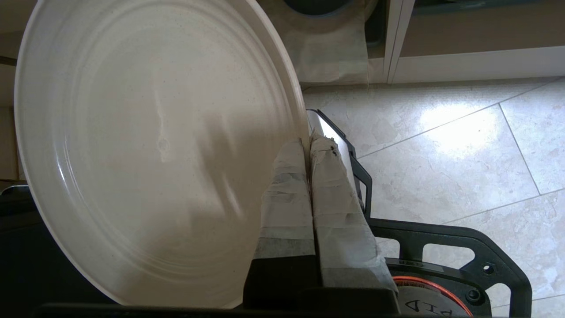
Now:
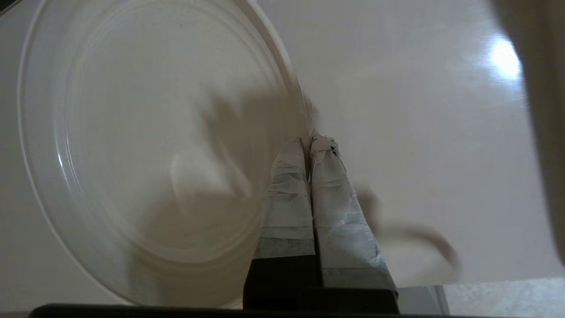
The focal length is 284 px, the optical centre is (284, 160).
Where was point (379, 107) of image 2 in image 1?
out of view
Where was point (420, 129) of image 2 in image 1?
out of view
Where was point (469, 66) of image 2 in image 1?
out of view
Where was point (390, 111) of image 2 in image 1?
out of view
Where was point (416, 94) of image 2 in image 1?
out of view
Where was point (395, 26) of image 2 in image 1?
out of view
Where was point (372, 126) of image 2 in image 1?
out of view
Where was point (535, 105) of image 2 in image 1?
out of view
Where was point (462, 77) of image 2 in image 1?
out of view
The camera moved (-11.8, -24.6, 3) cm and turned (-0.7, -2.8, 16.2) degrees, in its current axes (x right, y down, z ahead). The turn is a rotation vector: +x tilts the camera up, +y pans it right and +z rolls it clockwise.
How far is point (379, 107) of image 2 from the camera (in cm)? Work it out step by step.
Match in image 1: out of view, so can't triangulate
Estimated depth: about 16.9 cm
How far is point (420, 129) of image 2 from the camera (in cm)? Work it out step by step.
Match in image 1: out of view, so can't triangulate
Estimated depth: about 16.6 cm
